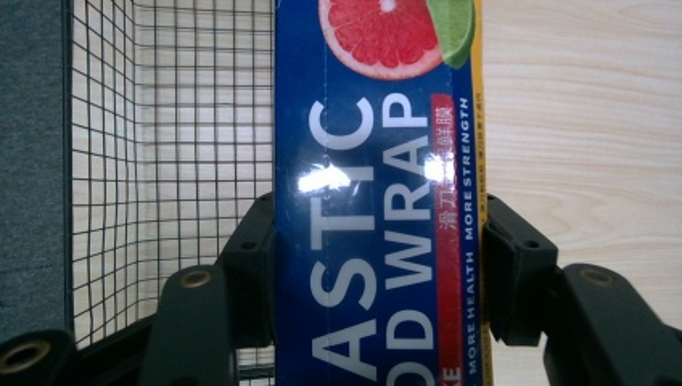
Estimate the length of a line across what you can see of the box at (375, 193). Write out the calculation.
Physical size ≈ 4.7 cm
Opposite edges: (274, 193), (476, 193)
Size in the image = 476 - 274 = 202 px
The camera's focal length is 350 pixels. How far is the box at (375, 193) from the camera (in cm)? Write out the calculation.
Depth = focal length · physical size / size in the image = 350 · 4.7 / 202 = 8.1 cm
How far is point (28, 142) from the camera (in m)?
0.851
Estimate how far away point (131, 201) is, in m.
0.235
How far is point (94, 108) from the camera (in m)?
0.230
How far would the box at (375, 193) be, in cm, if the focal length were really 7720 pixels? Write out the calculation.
Depth = focal length · physical size / size in the image = 7720 · 4.7 / 202 = 179.6 cm
